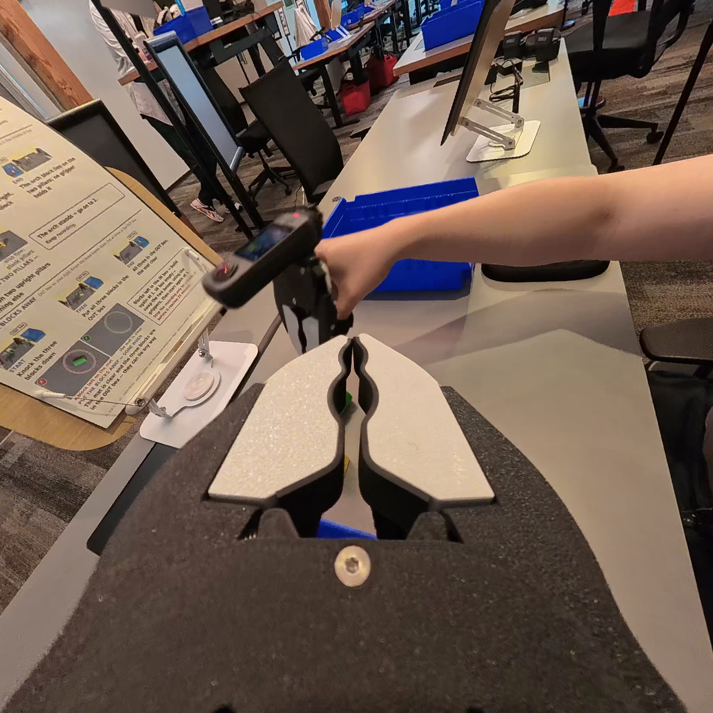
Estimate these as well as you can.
Distance between pixel column 412, row 372 and pixel column 648, row 93 please
[A] 3.404 m
[B] 1.961 m
[A]
What's the depth to pixel column 670, row 458?
[A] 0.605 m
[B] 0.416 m
[B]
At what distance from the camera does pixel column 172, row 261 appear?
[A] 0.276 m
[B] 0.453 m
[B]
Which one is more in the foreground, pixel column 648, row 93 or pixel column 548, row 367?
[A] pixel column 548, row 367
[B] pixel column 648, row 93
[A]
please estimate depth for pixel column 325, row 379
[A] 0.098 m
[B] 0.917 m
[C] 0.435 m
[D] 0.207 m
[A]
